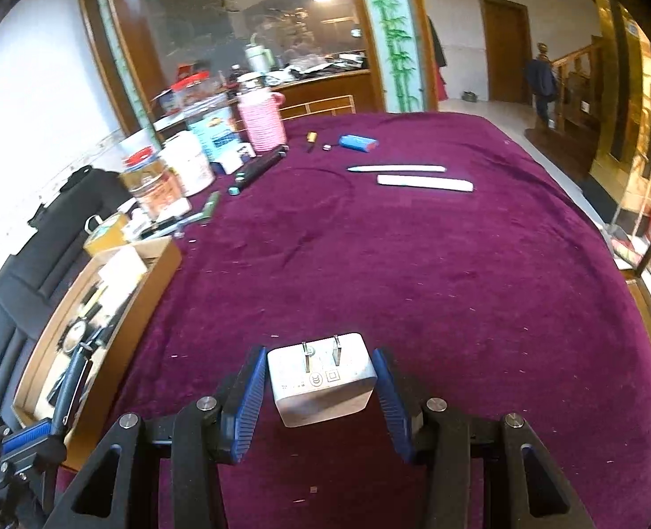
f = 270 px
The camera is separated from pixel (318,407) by 110mm.
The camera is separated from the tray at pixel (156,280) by 274mm.
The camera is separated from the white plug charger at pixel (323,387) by 101mm.
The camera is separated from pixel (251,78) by 450mm.
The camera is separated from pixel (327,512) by 112mm.
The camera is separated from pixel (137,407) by 179mm.
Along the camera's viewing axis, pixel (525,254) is 224mm out.
